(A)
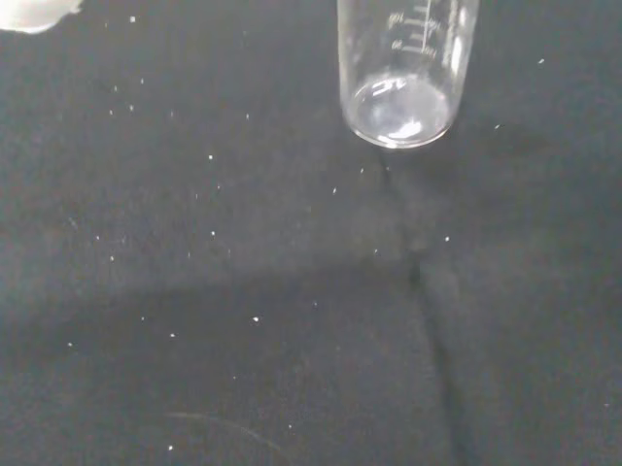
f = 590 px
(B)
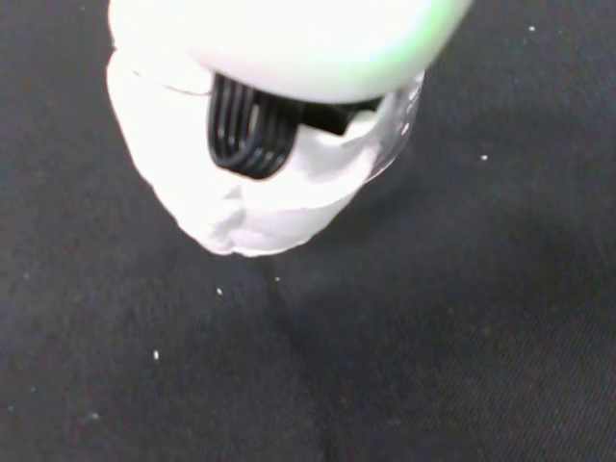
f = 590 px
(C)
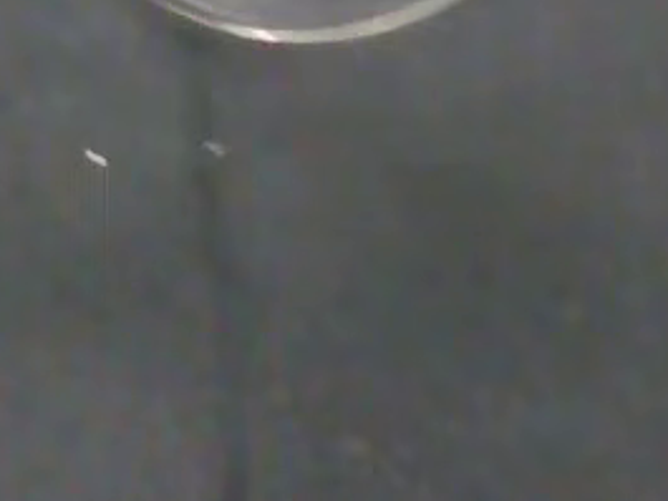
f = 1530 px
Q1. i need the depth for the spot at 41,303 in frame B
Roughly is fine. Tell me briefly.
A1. 14 cm.

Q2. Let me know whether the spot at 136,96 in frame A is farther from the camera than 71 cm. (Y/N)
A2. N

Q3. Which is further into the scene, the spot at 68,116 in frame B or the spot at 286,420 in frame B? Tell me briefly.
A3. The spot at 68,116 in frame B, it's more distant.

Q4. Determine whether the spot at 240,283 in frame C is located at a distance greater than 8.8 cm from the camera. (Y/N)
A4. Y

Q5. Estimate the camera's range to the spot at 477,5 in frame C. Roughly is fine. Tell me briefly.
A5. The spot at 477,5 in frame C sits about 19 cm away.

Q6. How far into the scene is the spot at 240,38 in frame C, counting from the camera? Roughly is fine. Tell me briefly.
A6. The camera is 19 cm from the spot at 240,38 in frame C.

